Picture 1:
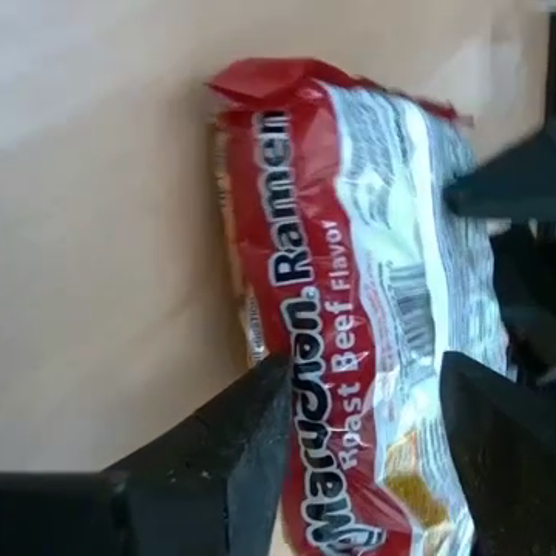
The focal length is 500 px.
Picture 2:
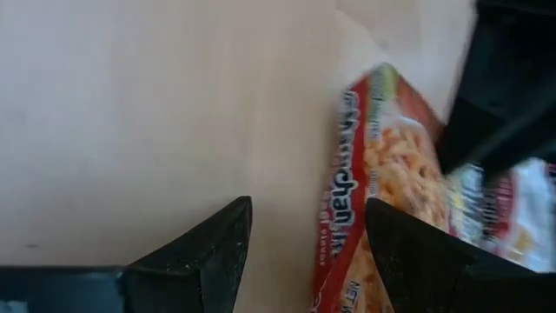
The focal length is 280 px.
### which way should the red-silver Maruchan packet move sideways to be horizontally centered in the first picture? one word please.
Left

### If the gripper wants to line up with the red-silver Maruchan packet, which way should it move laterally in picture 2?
Right

